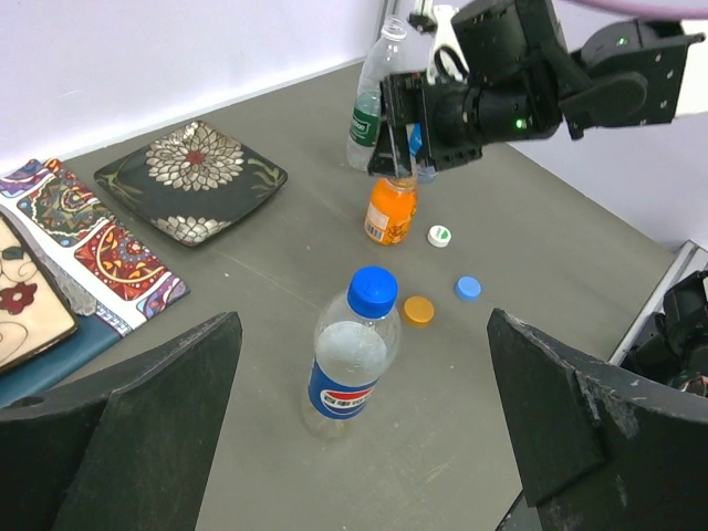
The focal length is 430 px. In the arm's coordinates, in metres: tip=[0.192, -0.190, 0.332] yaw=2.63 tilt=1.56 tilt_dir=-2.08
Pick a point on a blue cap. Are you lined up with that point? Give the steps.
Blue cap: at (372, 293)
Going straight down, the gripper lands at: (307, 508)
Gap right in the image ≈ 0.019 m
Gap up in the image ≈ 0.076 m
Image right, in the arm's axes = (cos(yaw), sin(yaw)) = (cos(2.63), sin(2.63)) = (-0.872, 0.490)
Image up, in the arm's axes = (-sin(yaw), cos(yaw)) = (-0.490, -0.872)
Move = gap right × image right + gap up × image up = 0.019 × (-0.872, 0.490) + 0.076 × (-0.490, -0.872) = (-0.054, -0.057) m
Goal = tip + move = (0.192, -0.190) + (-0.054, -0.057) = (0.138, -0.247) m
Distance to move = √((-0.054)² + (-0.057)²) = 0.079 m
Lined up (within 0.02 m)? 0.079 ≥ 0.02, so no
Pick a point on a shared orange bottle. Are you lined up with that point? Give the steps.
Shared orange bottle: at (394, 196)
Going straight down, the gripper lands at: (307, 508)
Gap right in the image ≈ 0.075 m
Gap up in the image ≈ 0.338 m
Image right, in the arm's axes = (cos(yaw), sin(yaw)) = (cos(2.63), sin(2.63)) = (-0.872, 0.490)
Image up, in the arm's axes = (-sin(yaw), cos(yaw)) = (-0.490, -0.872)
Move = gap right × image right + gap up × image up = 0.075 × (-0.872, 0.490) + 0.338 × (-0.490, -0.872) = (-0.231, -0.258) m
Goal = tip + move = (0.192, -0.190) + (-0.231, -0.258) = (-0.039, -0.448) m
Distance to move = √((-0.231)² + (-0.258)²) = 0.346 m
Lined up (within 0.02 m)? 0.346 ≥ 0.02, so no
